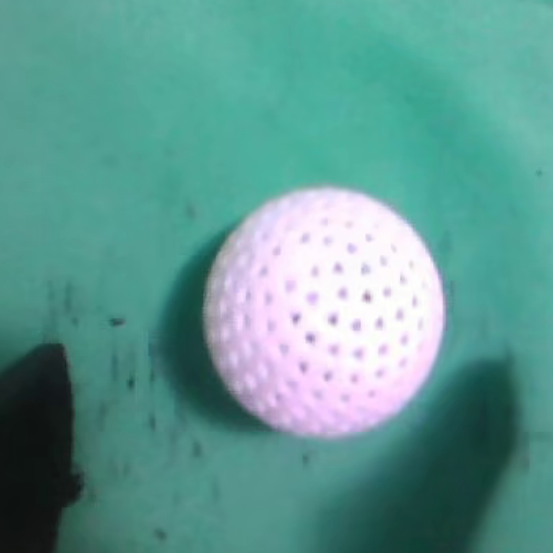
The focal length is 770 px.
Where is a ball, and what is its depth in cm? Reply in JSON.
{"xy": [323, 311], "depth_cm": 11.8}
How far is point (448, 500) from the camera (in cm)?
15.8
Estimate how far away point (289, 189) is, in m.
0.15
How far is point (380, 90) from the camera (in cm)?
14.9
